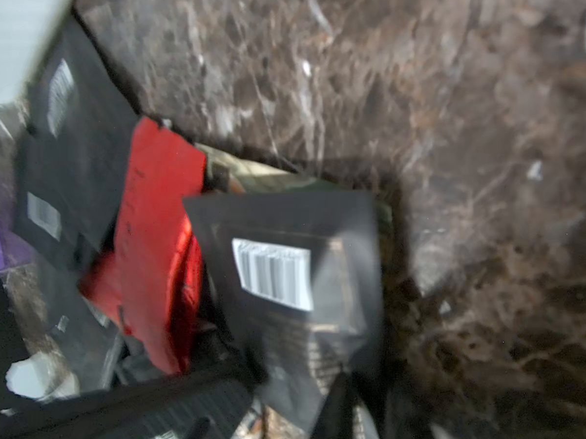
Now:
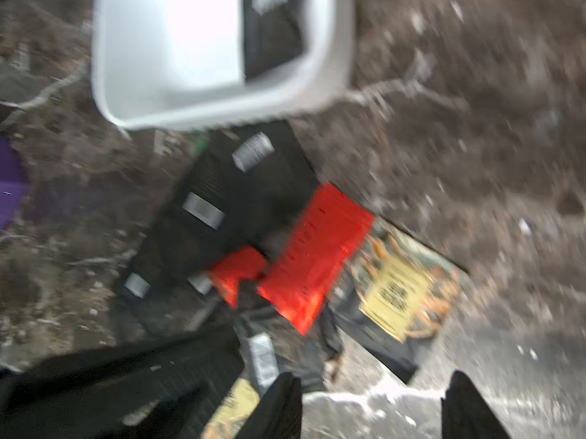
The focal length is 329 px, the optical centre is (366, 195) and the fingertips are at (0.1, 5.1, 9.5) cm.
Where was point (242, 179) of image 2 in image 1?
[60, 149]
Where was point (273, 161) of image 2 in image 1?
[78, 101]
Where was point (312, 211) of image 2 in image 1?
[130, 182]
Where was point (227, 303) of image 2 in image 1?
[128, 338]
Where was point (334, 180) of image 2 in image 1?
[158, 100]
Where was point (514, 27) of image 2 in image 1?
out of view
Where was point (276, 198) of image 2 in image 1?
[97, 165]
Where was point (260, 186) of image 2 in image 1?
[78, 153]
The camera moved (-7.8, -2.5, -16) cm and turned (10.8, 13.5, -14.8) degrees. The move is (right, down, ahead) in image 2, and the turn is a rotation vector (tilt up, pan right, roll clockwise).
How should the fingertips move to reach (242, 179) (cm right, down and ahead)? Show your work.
In image 1: (60, 149)
Lens distortion: small
Without the rotation = (60, 149) rotated by (-10.8, -13.5, 14.8) degrees = (-88, 98)
Shift in x = -88 - 242 = -330 px
Pixels from centre = -88 - 366 = -454 px
Depth = (focal length * move right - pixels from centre * move ahead) / shift = (329 * (-7.8) - (-454) * (-16)) / (-330) = (-2566.2 - 7264) / (-330) = -9830.2 / (-330) = 29.8 cm
Right of the camera: about -11.2 cm
Down from the camera: about -1.3 cm
Offset = (right, down, depth) - fingertips = (-11.2, -1.3, 29.8) - (0.1, 5.1, 9.5) = (-11.3, -6.4, 20.3) cm
Is that point where the fingertips would close? no
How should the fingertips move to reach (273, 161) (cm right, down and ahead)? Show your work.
In image 1: (78, 101)
Lens distortion: small
Without the rotation = (78, 101) rotated by (-10.8, -13.5, 14.8) degrees = (-32, 54)
Shift in x = -32 - 273 = -305 px
Pixels from centre = -32 - 366 = -398 px
Depth = (focal length * move right - pixels from centre * move ahead) / shift = (329 * (-7.8) - (-398) * (-16)) / (-305) = (-2566.2 - 6368) / (-305) = -8934.2 / (-305) = 29.3 cm
Right of the camera: about -8.3 cm
Down from the camera: about -2.8 cm
Offset = (right, down, depth) - fingertips = (-8.3, -2.8, 29.3) - (0.1, 5.1, 9.5) = (-8.4, -7.9, 19.8) cm
Is that point where the fingertips would close? no
